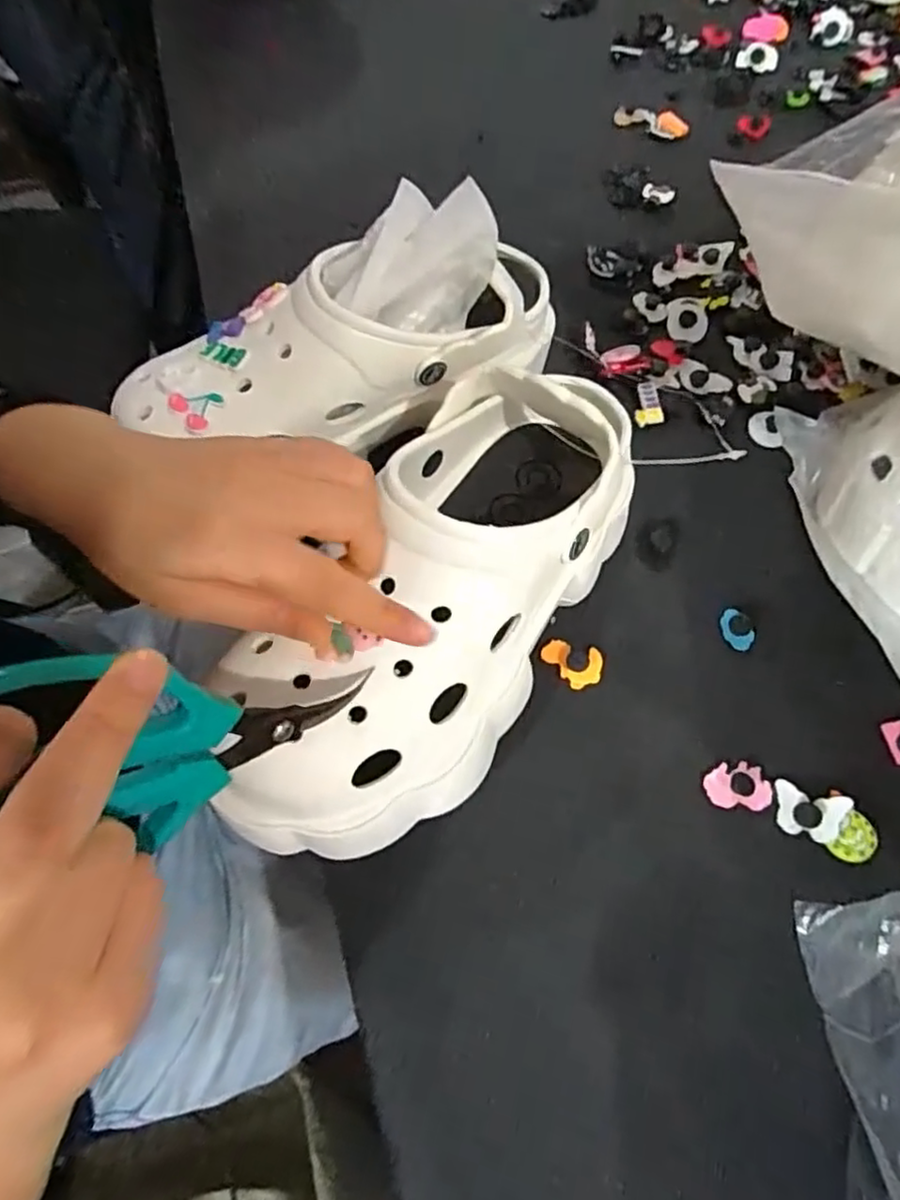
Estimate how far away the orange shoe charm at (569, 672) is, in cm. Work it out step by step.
Endpoints: (539, 658), (604, 658)
Physical size ≈ 3.4 cm
Apparent size = 604 − 539 = 65 px
Focal length ≈ 660 px
Distance from the camera = focal length × physical size / apparent size = 660 × 3.4 / 65 = 34.5 cm
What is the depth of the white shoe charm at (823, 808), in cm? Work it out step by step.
Endpoints: (774, 787), (854, 809)
Physical size ≈ 3.9 cm
Apparent size = √((854 − 774)² + (809 − 787)²) = 83 px
Distance from the camera = focal length × physical size / apparent size = 660 × 3.9 / 83 = 31.0 cm
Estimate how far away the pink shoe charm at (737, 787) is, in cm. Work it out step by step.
Endpoints: (701, 787), (772, 787)
Physical size ≈ 3.4 cm
Apparent size = 772 − 701 = 71 px
Distance from the camera = focal length × physical size / apparent size = 660 × 3.4 / 71 = 31.6 cm
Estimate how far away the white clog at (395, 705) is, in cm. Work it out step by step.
Endpoints: (615, 397), (245, 840)
Physical size ≈ 26.6 cm
Apparent size = √((615 − 245)² + (840 − 397)²) = 577 px
Distance from the camera = focal length × physical size / apparent size = 660 × 26.6 / 577 = 30.4 cm
